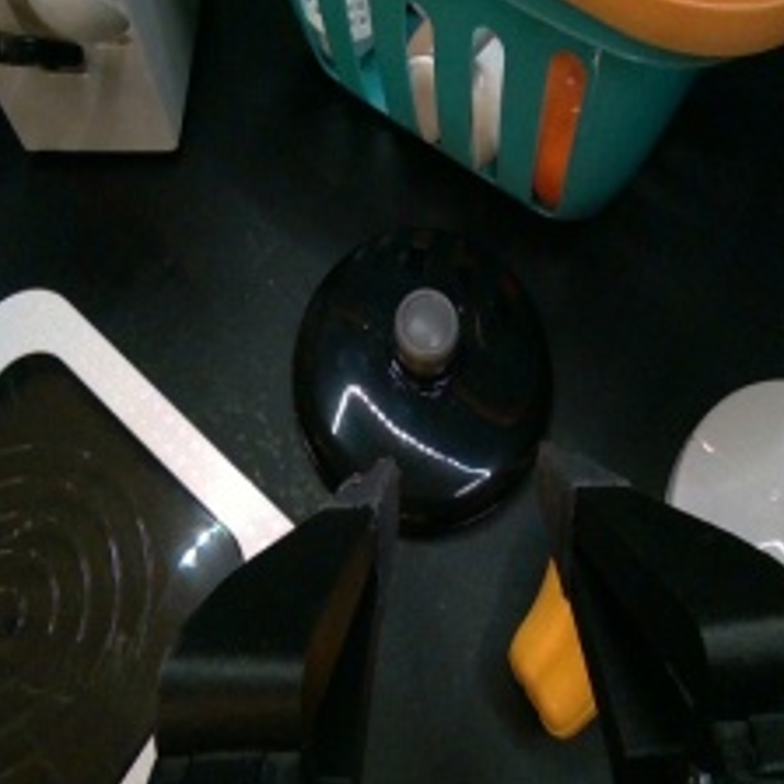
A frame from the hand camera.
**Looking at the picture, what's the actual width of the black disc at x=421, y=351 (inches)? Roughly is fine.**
4 inches

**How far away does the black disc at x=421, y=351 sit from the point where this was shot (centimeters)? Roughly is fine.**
22 centimeters

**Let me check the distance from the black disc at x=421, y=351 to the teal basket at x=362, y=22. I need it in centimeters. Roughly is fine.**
13 centimeters

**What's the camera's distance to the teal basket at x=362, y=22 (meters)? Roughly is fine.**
0.26 meters

